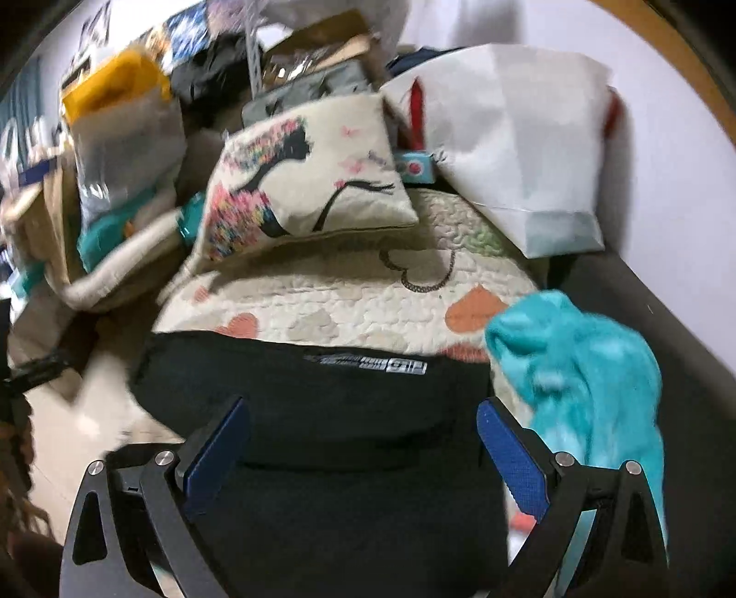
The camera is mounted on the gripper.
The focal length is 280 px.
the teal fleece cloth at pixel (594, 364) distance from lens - 0.183m
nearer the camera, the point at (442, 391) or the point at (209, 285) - the point at (442, 391)
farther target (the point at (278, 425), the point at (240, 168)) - the point at (240, 168)
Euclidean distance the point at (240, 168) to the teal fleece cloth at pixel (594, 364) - 0.531m
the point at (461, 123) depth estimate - 0.342m
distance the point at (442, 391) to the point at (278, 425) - 0.186m
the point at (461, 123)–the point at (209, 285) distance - 0.499m
